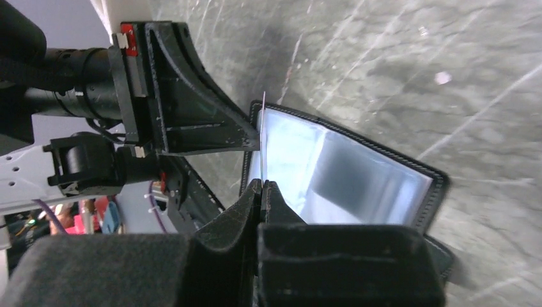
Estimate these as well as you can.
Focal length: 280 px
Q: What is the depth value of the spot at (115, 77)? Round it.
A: ~19 centimeters
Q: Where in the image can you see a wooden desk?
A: I can't spot any wooden desk.
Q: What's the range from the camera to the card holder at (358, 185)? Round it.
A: ~20 centimeters
